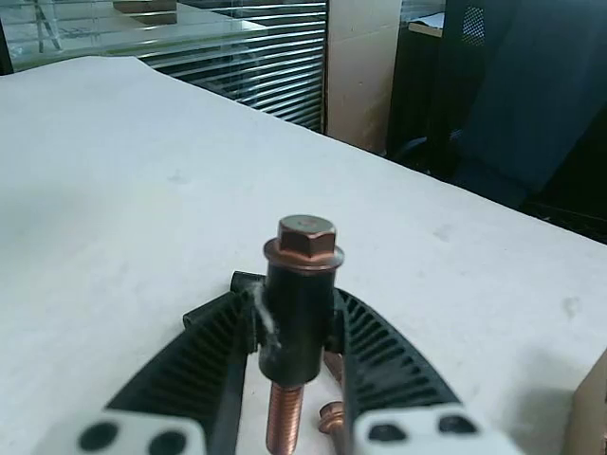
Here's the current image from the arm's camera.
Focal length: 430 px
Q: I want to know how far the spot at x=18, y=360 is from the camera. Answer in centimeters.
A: 23.4 centimeters
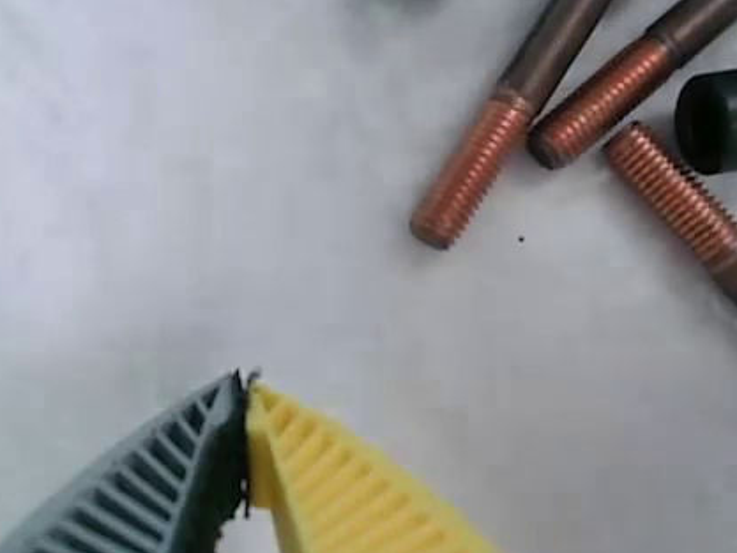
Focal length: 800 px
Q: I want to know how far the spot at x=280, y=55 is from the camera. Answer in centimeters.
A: 17.0 centimeters
